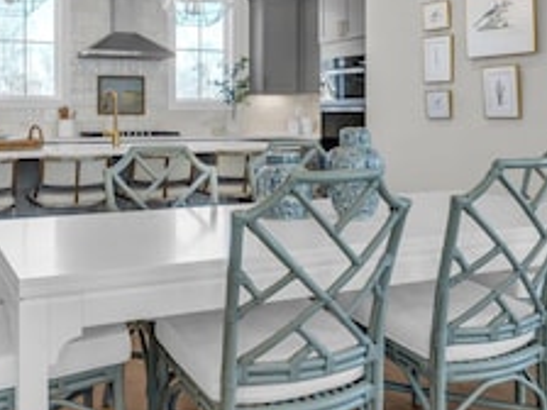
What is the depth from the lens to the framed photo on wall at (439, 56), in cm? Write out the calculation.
Opposite edges: (437, 35), (438, 83)
Actual size parallel to the image plane ≈ 34.6 cm
Size in pixels = √((438 - 437)² + (83 - 35)²) = 48 px
Focal length ≈ 720 px
Depth = focal length · actual size / size in pixels = 720 · 34.6 / 48 = 519.0 cm
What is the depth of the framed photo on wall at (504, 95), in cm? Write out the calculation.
Opposite edges: (503, 65), (503, 120)
Actual size parallel to the image plane ≈ 34.9 cm
Size in pixels = 120 - 65 = 55 px
Depth = focal length · actual size / size in pixels = 720 · 34.9 / 55 = 456.9 cm
